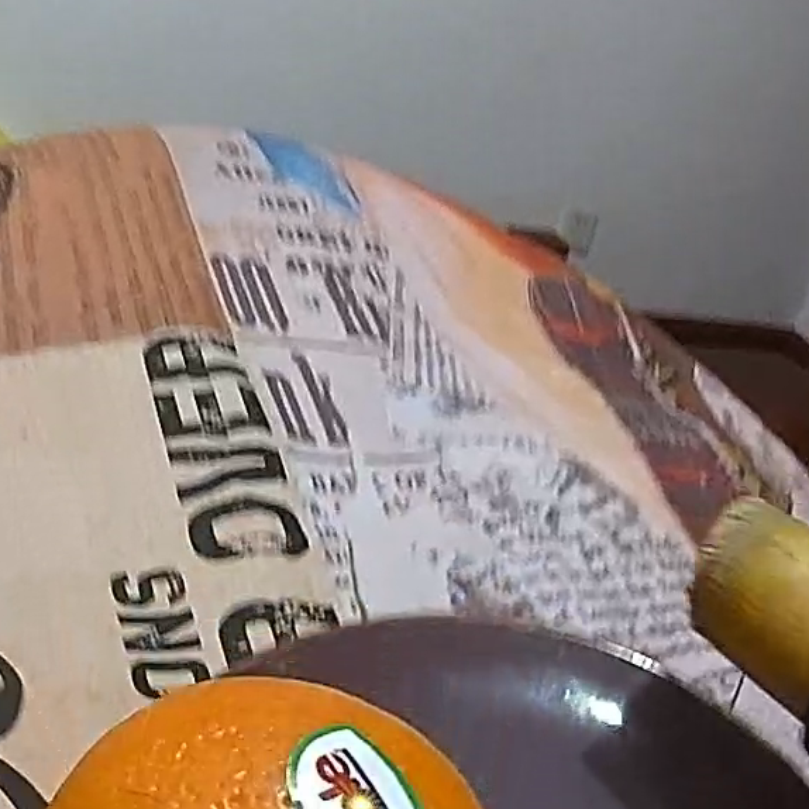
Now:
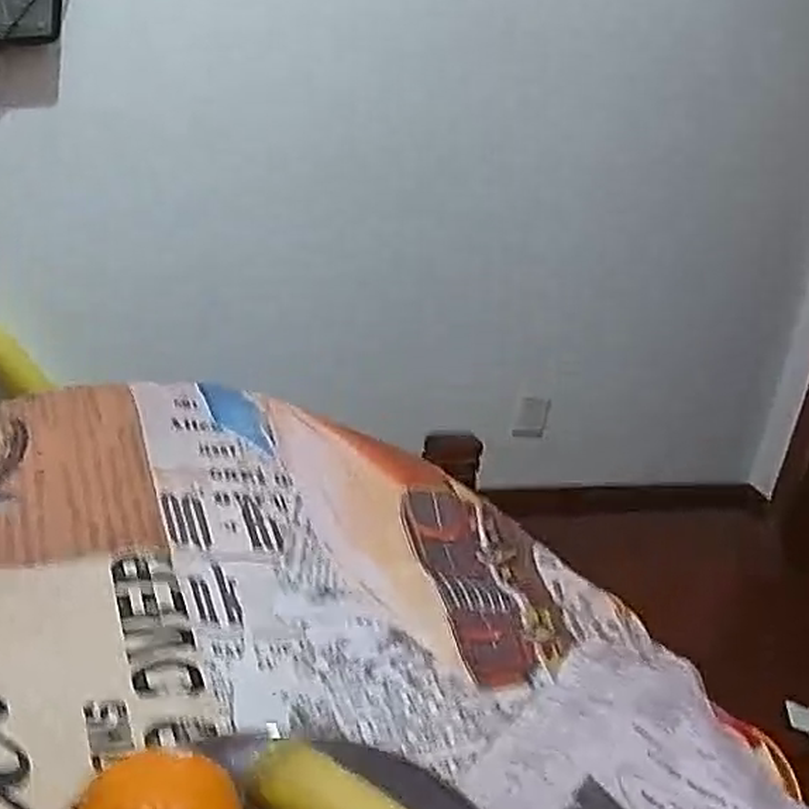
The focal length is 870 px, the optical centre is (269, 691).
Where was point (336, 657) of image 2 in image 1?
[499, 496]
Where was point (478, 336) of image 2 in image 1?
[526, 140]
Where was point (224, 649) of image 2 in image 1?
[328, 480]
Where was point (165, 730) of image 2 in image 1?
[253, 618]
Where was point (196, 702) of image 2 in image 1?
[298, 569]
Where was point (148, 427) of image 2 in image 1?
[185, 172]
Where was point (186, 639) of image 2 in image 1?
[271, 464]
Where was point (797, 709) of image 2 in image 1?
out of view
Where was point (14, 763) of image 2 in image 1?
out of view
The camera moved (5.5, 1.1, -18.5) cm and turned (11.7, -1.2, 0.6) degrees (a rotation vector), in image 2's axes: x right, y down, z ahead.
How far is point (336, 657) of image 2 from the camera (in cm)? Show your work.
Match in image 1: (499, 496)
Lens distortion: too large to triangulate
Depth ~ 50.9 cm
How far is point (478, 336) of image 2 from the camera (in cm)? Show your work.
Match in image 1: (526, 140)
Lens distortion: too large to triangulate
Depth ~ 161.8 cm
